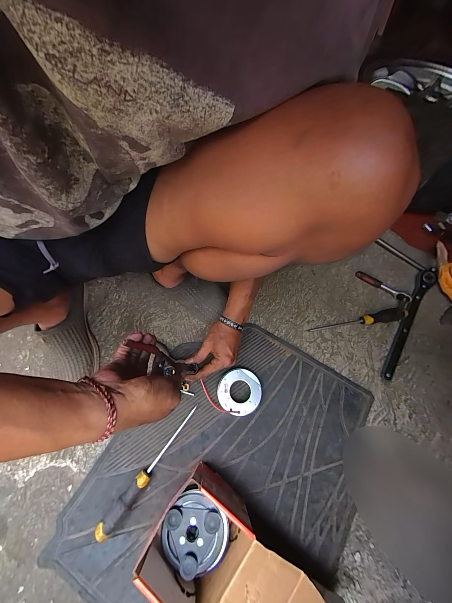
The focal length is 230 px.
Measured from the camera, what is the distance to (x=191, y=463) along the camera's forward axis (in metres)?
0.46

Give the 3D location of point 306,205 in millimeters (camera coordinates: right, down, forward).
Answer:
(56, -66, 163)

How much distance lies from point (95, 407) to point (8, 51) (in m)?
0.24

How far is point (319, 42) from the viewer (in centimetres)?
15.4

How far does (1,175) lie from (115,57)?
5.66 inches

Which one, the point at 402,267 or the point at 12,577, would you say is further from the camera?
the point at 402,267

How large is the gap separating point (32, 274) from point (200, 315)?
0.31 metres

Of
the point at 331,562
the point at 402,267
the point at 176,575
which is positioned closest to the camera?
the point at 176,575

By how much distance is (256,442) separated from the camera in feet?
1.58

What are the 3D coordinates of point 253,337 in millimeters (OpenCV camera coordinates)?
(67, 87, 568)

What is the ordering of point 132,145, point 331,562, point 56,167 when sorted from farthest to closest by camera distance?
point 331,562, point 56,167, point 132,145

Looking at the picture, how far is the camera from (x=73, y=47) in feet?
0.37

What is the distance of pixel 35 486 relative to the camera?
1.471 feet

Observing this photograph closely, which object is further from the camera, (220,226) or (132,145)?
(220,226)

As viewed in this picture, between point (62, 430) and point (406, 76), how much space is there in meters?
1.29

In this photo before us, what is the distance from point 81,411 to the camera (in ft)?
0.61

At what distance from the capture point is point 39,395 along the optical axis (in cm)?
17.1

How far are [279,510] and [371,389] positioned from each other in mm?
316

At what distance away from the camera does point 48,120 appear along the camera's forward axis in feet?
0.57

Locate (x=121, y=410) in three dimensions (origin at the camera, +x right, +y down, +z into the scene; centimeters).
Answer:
(-9.3, 9.8, 21.0)

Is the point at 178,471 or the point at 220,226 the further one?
the point at 178,471

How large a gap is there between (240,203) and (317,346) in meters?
0.48

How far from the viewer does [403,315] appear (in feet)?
1.91
